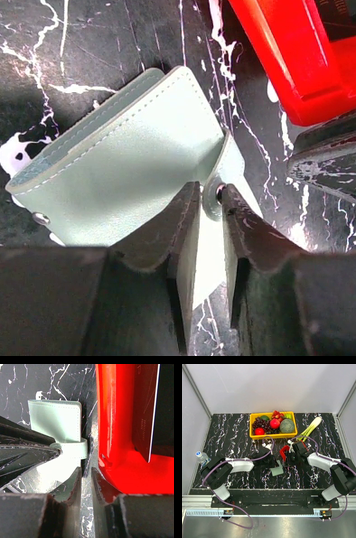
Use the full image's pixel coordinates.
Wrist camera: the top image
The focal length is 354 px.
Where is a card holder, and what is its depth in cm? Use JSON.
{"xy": [119, 162], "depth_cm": 13.2}
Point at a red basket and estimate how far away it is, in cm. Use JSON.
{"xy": [272, 24], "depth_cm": 13.9}
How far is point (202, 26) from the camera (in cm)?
16.1
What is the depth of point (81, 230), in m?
0.130
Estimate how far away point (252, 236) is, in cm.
8.9
